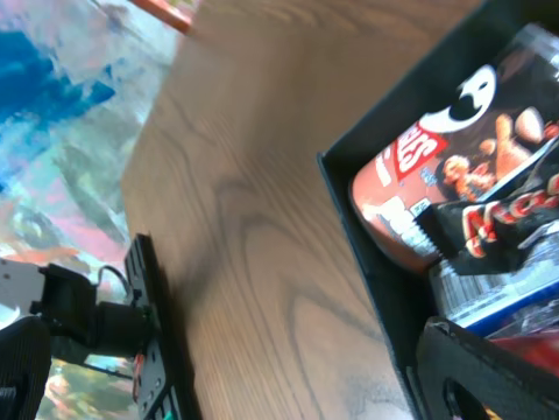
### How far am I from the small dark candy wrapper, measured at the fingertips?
The gap is 9.8 cm.

